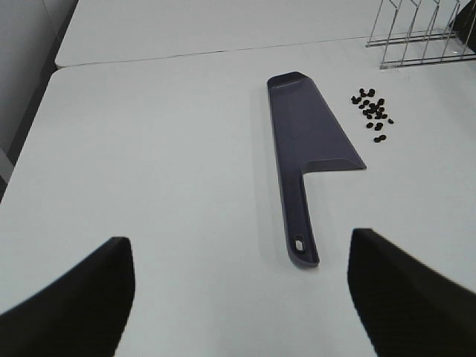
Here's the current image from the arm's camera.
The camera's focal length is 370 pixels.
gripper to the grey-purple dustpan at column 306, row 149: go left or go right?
Right.

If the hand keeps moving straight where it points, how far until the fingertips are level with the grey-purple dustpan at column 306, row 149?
34.6 cm.

